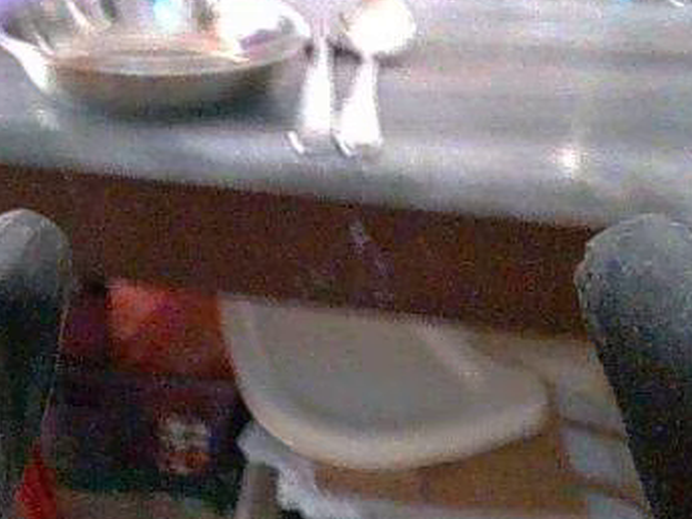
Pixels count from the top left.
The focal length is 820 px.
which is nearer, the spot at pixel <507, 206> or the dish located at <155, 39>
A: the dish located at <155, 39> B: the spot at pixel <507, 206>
B
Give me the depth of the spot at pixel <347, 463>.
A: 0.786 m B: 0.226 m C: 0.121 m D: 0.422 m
A
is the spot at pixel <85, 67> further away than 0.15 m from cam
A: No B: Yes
B
